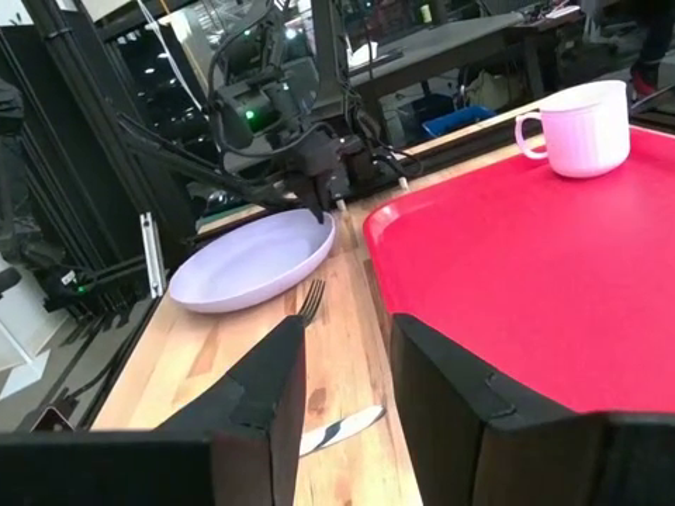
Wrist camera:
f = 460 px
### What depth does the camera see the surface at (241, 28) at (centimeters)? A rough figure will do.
The surface at (241, 28) sits about 57 cm away.

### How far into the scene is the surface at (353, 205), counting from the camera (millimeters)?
Roughly 767 mm.

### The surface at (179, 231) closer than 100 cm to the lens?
yes

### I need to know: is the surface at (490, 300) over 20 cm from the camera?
yes

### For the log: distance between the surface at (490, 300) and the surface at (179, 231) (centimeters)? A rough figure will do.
Looks like 57 cm.

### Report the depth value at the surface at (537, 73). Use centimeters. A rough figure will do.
Its depth is about 293 cm.

